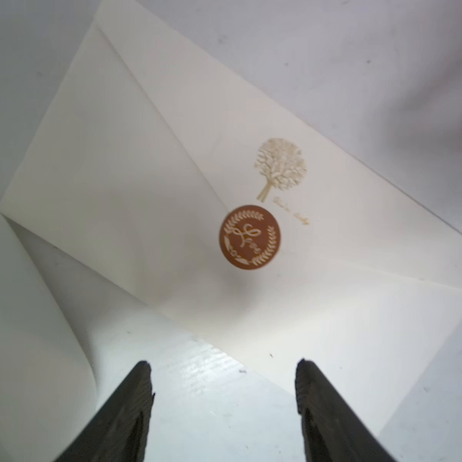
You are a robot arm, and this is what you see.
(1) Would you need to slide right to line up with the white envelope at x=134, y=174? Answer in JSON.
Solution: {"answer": false}
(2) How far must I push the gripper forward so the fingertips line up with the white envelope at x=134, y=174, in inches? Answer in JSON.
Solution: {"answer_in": 2.3}
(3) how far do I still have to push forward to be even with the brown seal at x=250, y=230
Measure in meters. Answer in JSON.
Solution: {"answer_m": 0.049}
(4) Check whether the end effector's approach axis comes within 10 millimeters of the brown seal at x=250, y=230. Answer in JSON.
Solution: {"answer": false}
